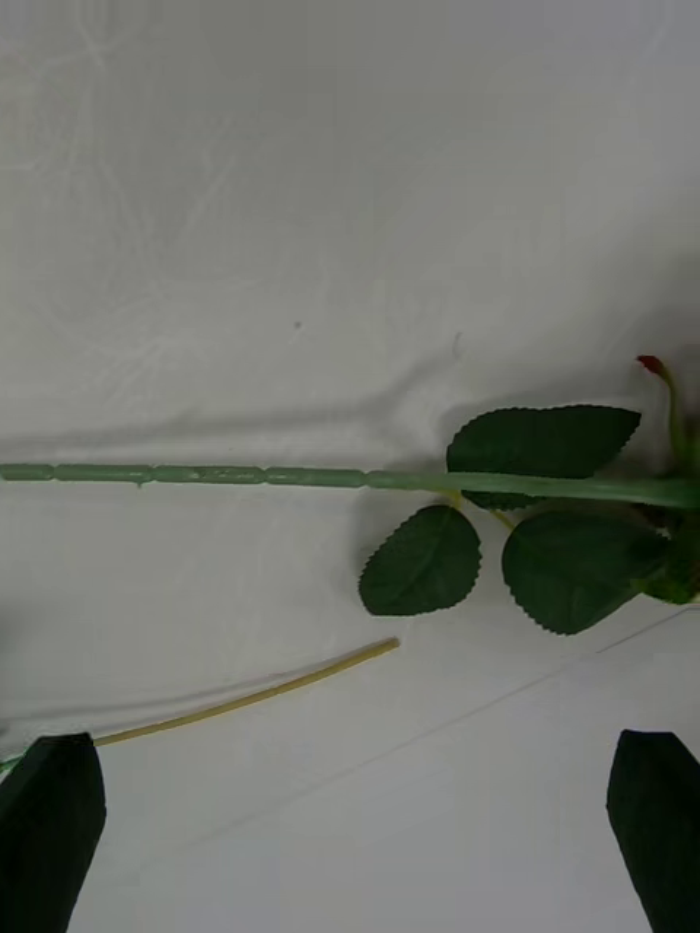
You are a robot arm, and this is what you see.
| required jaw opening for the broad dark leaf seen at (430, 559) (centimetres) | 2.9 |
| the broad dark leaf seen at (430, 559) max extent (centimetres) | 4.3 |
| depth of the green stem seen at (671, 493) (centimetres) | 15.8 |
